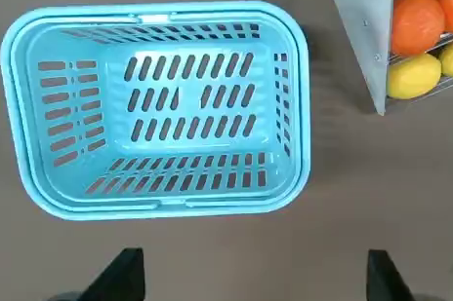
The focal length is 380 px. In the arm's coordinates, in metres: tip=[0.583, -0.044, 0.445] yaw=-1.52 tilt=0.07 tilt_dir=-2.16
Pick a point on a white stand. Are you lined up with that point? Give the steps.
White stand: at (358, 20)
Where the gripper would land: (260, 117)
Error right in the picture: about 0.129 m
Error up in the picture: about 0.137 m
Picture right, in the arm's axes = (cos(yaw), sin(yaw)) = (cos(-1.52), sin(-1.52)) = (0.051, -0.999)
Picture up, in the arm's axes = (-sin(yaw), cos(yaw)) = (0.999, 0.051)
Move = error right * picture right + error up * picture up = 0.129 * (0.051, -0.999) + 0.137 * (0.999, 0.051) = (0.143, -0.122) m
Goal = tip + move = (0.583, -0.044) + (0.143, -0.122) = (0.726, -0.166) m
Distance to move = sqrt(0.143^2 + (-0.122)^2) = 0.188 m
Lined up (within 0.02 m)? 0.188 >= 0.02, so no
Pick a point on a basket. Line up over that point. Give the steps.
Basket: at (301, 103)
Where the gripper would land: (260, 117)
Error right in the picture: about 0.045 m
Error up in the picture: about 0.038 m
Picture right, in the arm's axes = (cos(yaw), sin(yaw)) = (cos(-1.52), sin(-1.52)) = (0.051, -0.999)
Picture up, in the arm's axes = (-sin(yaw), cos(yaw)) = (0.999, 0.051)
Move = error right * picture right + error up * picture up = 0.045 * (0.051, -0.999) + 0.038 * (0.999, 0.051) = (0.040, -0.043) m
Goal = tip + move = (0.583, -0.044) + (0.040, -0.043) = (0.623, -0.087) m
Distance to move = sqrt(0.040^2 + (-0.043)^2) = 0.059 m
Lined up to begin with (within 0.02 m)? 0.059 >= 0.02, so no
